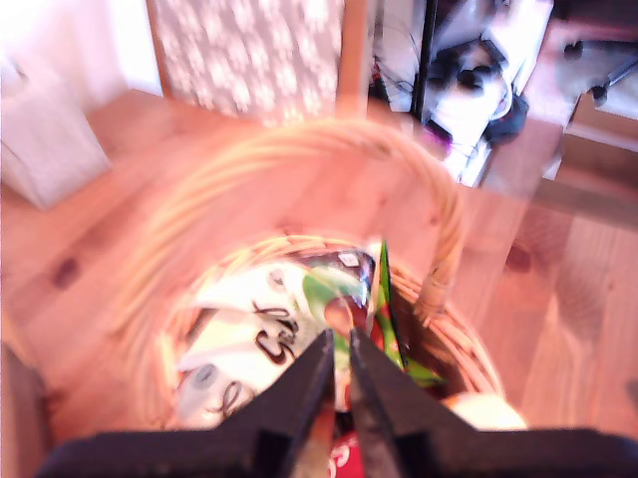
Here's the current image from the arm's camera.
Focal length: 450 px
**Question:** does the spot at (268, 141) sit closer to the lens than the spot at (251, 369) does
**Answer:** yep

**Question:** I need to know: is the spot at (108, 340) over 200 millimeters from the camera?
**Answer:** yep

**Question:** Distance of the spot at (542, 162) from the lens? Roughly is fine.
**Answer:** Estimated at 1526 millimeters.

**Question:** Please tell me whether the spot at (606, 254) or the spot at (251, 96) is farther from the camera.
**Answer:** It's the spot at (251, 96).

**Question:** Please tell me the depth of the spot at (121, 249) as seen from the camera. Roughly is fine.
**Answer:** 476 millimeters or so.

